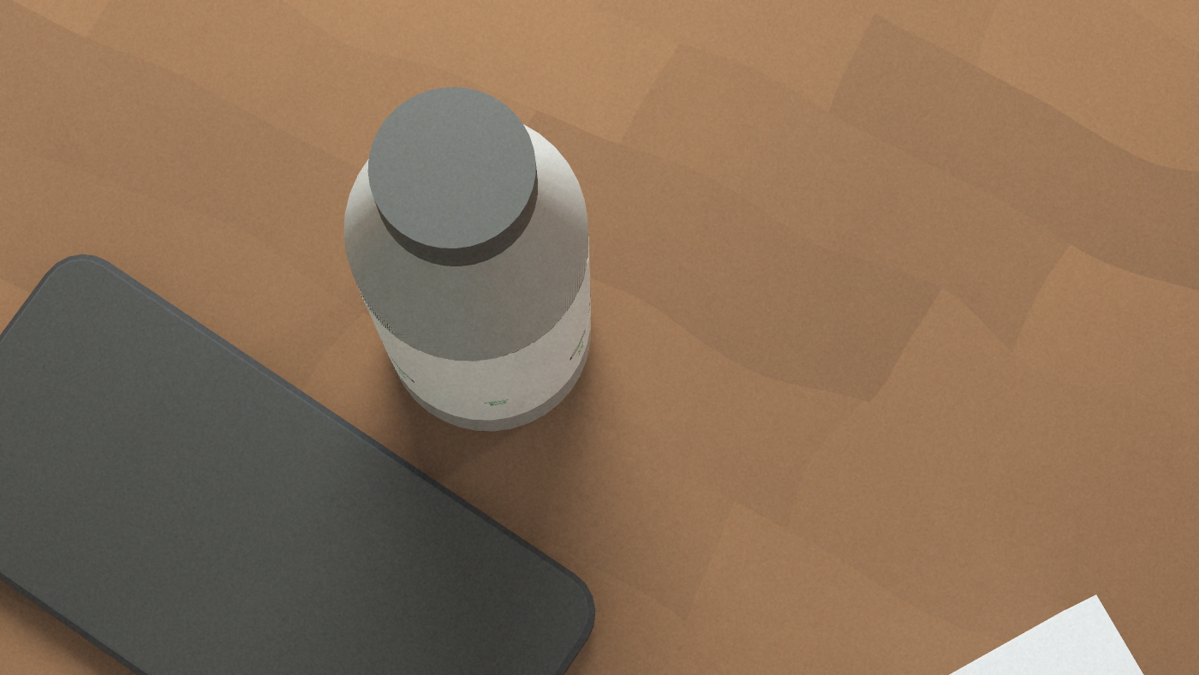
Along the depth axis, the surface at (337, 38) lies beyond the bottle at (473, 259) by fourteen centimetres.
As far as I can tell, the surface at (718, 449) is fifty-three centimetres from the camera.
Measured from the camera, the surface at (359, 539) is fifty-two centimetres away.
